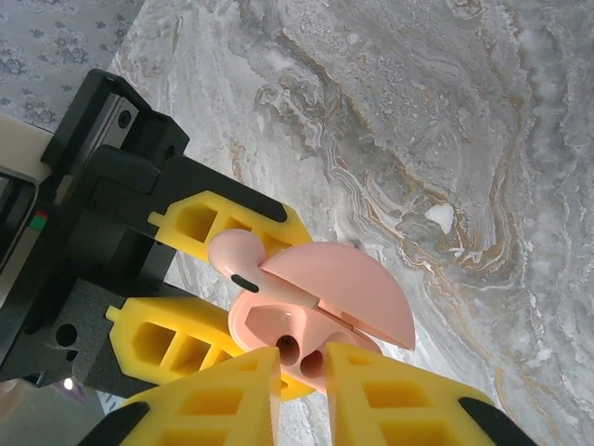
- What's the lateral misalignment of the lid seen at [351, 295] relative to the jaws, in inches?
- 0.5 in right
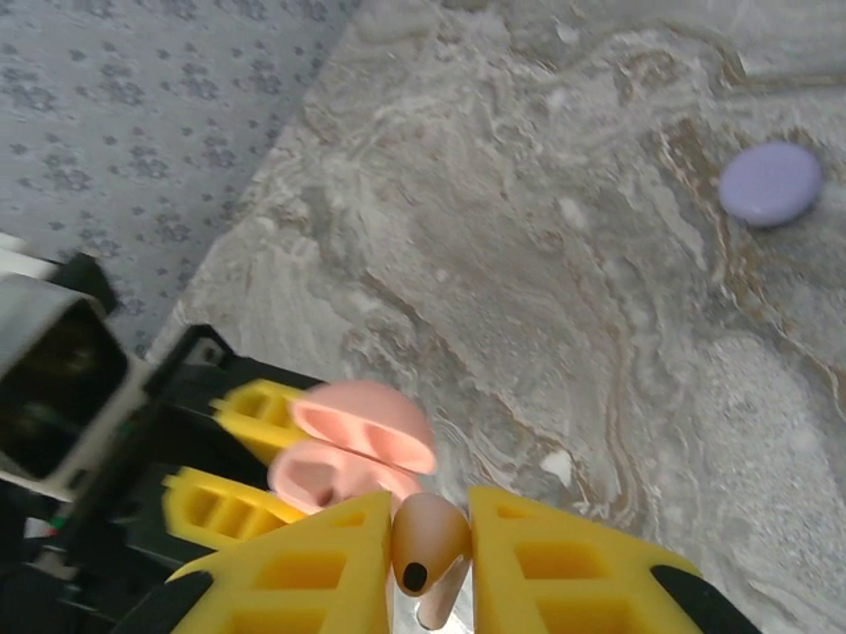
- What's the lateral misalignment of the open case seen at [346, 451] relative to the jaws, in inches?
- 1.0 in left
